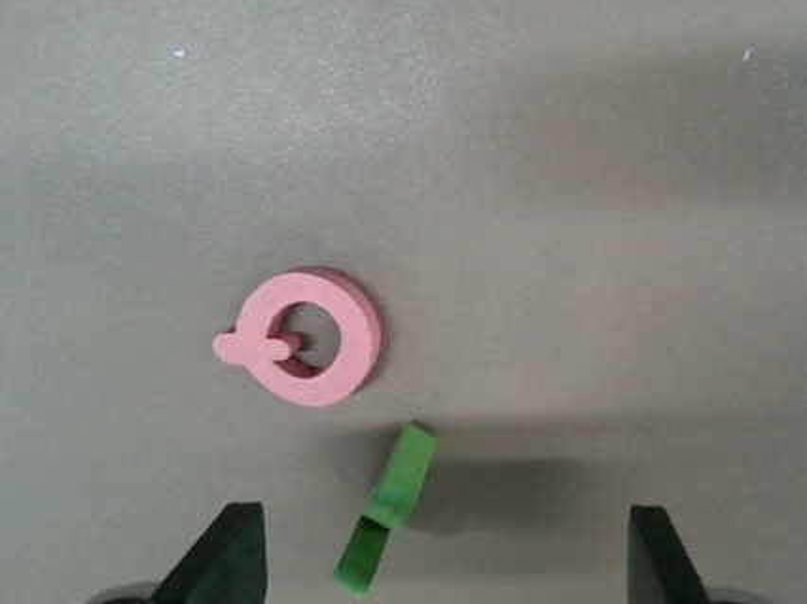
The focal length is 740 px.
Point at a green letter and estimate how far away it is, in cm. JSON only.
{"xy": [387, 508], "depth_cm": 15.9}
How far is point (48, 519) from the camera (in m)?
0.200
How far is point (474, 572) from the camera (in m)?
0.188
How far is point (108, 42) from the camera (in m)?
0.167
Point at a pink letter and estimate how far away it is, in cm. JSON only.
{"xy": [313, 337], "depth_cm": 17.8}
